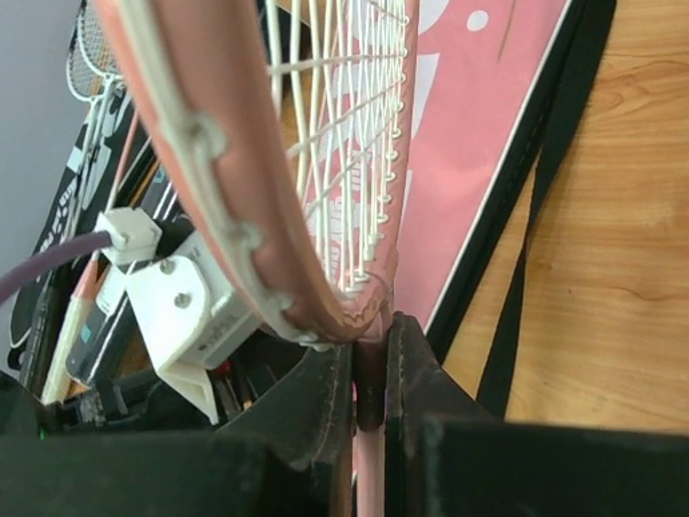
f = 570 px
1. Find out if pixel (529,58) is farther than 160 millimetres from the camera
Yes.
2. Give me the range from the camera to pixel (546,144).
It's 342 millimetres away.
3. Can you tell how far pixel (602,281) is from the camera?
Its depth is about 312 millimetres.
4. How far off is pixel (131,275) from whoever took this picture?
About 231 millimetres.
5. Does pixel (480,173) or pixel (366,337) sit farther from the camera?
The more distant is pixel (480,173).
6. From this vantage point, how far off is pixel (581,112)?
About 334 millimetres.
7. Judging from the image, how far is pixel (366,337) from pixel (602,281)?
Looks like 241 millimetres.
